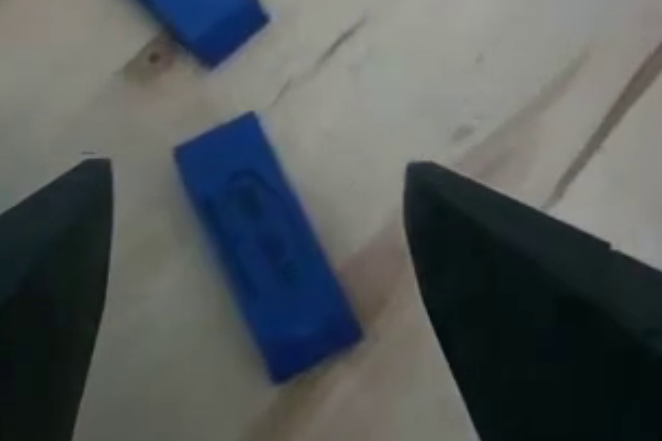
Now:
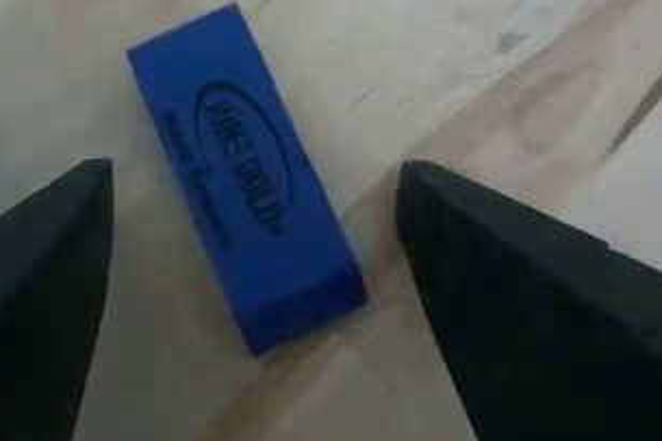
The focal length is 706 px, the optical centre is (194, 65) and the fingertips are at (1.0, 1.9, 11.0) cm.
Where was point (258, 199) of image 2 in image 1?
[276, 260]
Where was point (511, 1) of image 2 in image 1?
[460, 102]
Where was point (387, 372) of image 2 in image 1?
[383, 391]
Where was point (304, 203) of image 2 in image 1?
[310, 262]
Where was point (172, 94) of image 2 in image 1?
[208, 183]
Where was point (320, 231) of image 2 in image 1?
[323, 283]
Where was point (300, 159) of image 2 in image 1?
[306, 229]
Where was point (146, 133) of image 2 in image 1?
[188, 215]
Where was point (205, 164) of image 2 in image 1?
[235, 234]
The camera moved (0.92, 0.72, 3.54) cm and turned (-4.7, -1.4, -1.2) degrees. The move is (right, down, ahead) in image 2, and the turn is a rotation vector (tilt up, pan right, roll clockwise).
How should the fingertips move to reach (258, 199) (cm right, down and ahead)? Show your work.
Match in image 1: (276, 260)
Lens distortion: small
With the camera's turn undone = (276, 260) rotated by (4.7, 1.4, 1.2) degrees = (288, 201)
Disparity in x = 288 − 258 = 30 px
Pixels from centre = 288 − 194 = 94 px
Depth = (focal length × move right − pixels from centre × move ahead) / disparity = (706 × 0.92 − 94 × 3.54) / 30 = (649.52 − 332.76) / 30 = 316.76 / 30 = 10.6 cm
Right of the camera = (x − centre x) × depth / focal length = (258 − 194) × 10.6 / 706 = 1.0 cm
Down from the camera = (y − centre y) × depth / focal length = (199 − 65) × 10.6 / 706 = 2.0 cm
From the fingertips = (right, down, depth) − fingertips = (1.0, 2.0, 10.6) − (1.0, 1.9, 11.0) = (0.0, 0.1, -0.4) cm
Is that point where the fingertips would close? yes
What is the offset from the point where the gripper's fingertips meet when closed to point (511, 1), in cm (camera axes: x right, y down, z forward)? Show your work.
Match in image 1: (460, 102)
Lens distortion: small
With the camera's turn undone = (460, 102) rotated by (4.7, 1.4, 1.2) degrees = (479, 50)
Disparity in y = 50 − 1 = 49 px
Pixels from centre = 50 − 65 = -15 px
Depth = (focal length × move down − pixels from centre × move ahead) / disparity = (706 × 0.72 − (-15) × 3.54) / 49 = (508.32 − (-53.1)) / 49 = 561.42 / 49 = 11.5 cm
Right of the camera = (x − centre x) × depth / focal length = (511 − 194) × 11.5 / 706 = 5.2 cm
Down from the camera = (y − centre y) × depth / focal length = (1 − 65) × 11.5 / 706 = -1.0 cm
From the fingertips = (right, down, depth) − fingertips = (5.2, -1.0, 11.5) − (1.0, 1.9, 11.0) = (4.2, -2.9, 0.5) cm
Is that point where the fingertips would close? no
